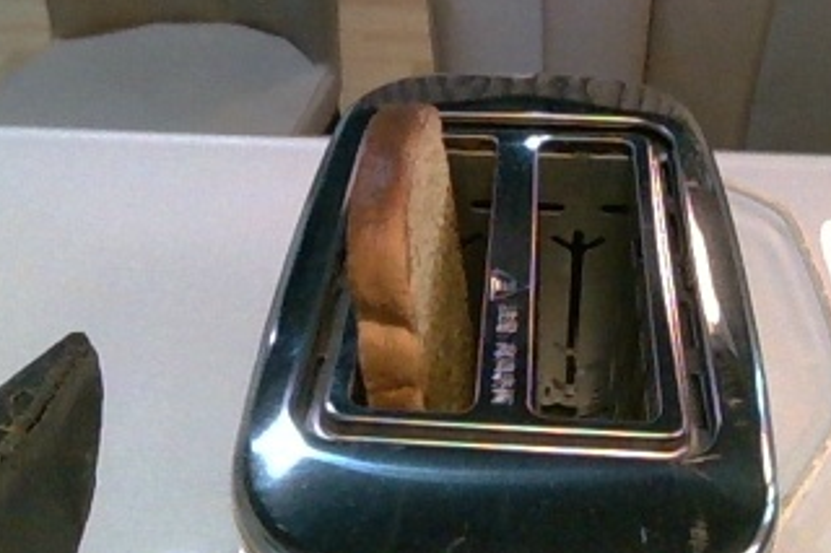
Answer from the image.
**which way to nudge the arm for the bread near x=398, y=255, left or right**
left

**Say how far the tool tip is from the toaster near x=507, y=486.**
About 186 mm from the toaster near x=507, y=486.

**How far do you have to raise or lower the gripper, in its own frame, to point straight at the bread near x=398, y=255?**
The gripper's vertical error to the bread near x=398, y=255, expressed in its own frame, is 113 mm down.

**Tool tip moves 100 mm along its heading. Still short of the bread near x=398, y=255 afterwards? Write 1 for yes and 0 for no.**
1

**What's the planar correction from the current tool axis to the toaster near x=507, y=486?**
Move the gripper 10 mm right and 145 mm down.

